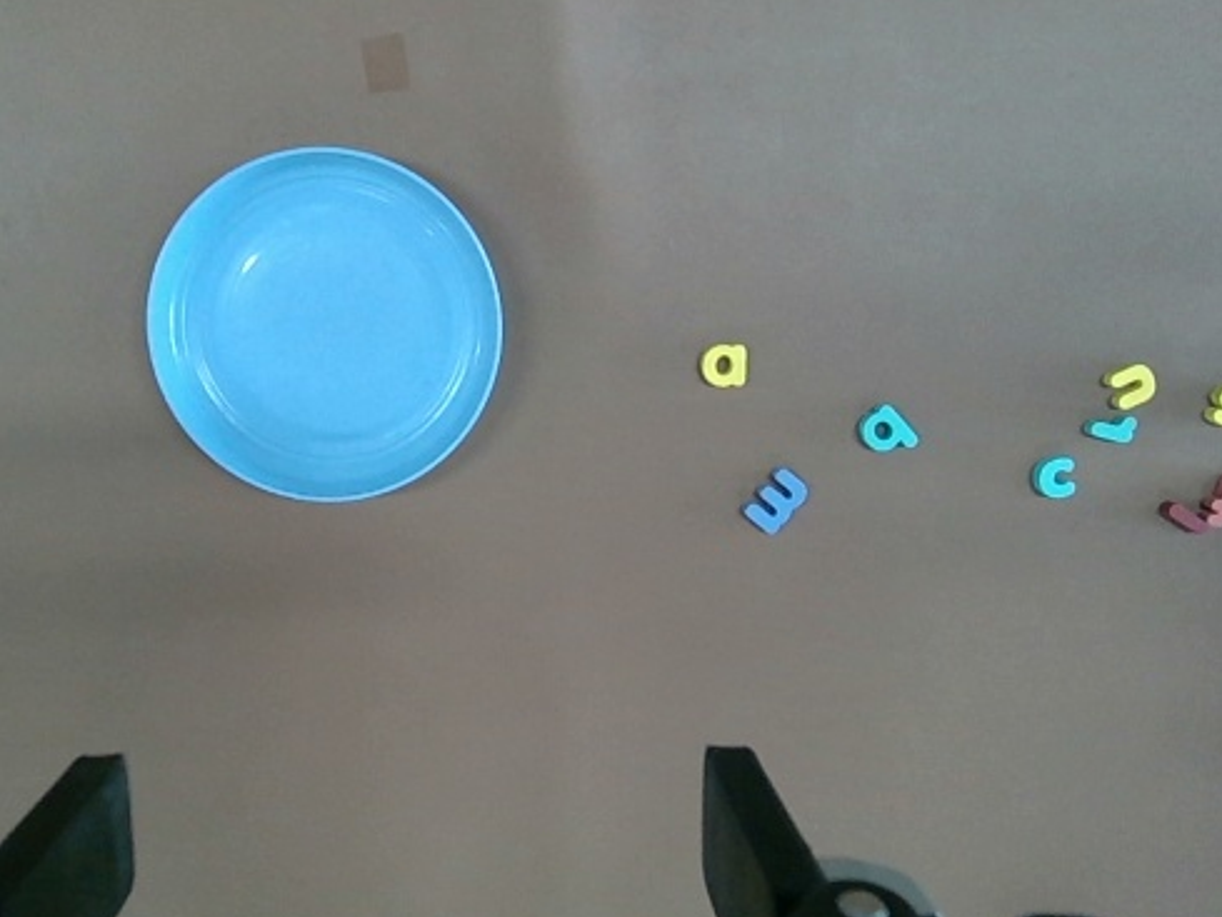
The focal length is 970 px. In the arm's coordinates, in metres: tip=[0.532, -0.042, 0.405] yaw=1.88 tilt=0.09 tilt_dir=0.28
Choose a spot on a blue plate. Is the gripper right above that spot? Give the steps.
Blue plate: at (321, 298)
Going straight down, the gripper lands at: (466, 388)
Gap right in the picture ≈ -0.082 m
Gap up in the picture ≈ 0.052 m
Picture right, in the arm's axes = (cos(yaw), sin(yaw)) = (cos(1.88), sin(1.88)) = (-0.304, 0.953)
Picture up, in the arm's axes = (-sin(yaw), cos(yaw)) = (-0.953, -0.304)
Move = gap right × picture right + gap up × picture up = -0.082 × (-0.304, 0.953) + 0.052 × (-0.953, -0.304) = (-0.025, -0.094) m
New position = tip + move = (0.532, -0.042) + (-0.025, -0.094) = (0.507, -0.136) m
Distance to move = √((-0.025)² + (-0.094)²) = 0.097 m
Lined up (within 0.02 m)? 0.097 ≥ 0.02, so no
